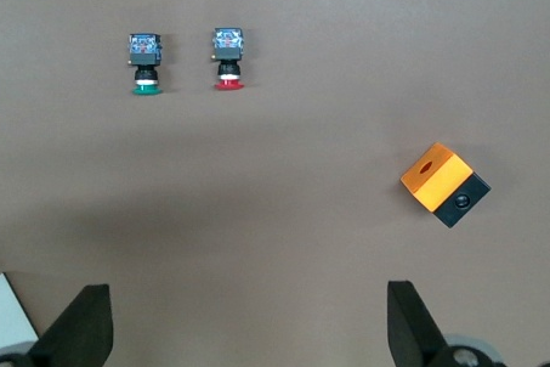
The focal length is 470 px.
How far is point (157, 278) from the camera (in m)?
0.68
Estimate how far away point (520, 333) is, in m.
0.68
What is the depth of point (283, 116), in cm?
64.0
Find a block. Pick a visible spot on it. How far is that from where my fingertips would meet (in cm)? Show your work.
Where the fingertips would meet: at (250, 291), depth ≈ 16.4 cm
Block: at (443, 184), depth ≈ 57.1 cm
Ahead = object depth - fingertip depth = 57.1 - 16.4 = 40.7 cm
Right of the fingertips ≈ 20.9 cm
Down from the fingertips ≈ 1.9 cm
Total distance = √(ahead² + right² + down²) = √(40.7² + 20.9² + 1.9²) = 45.8 cm
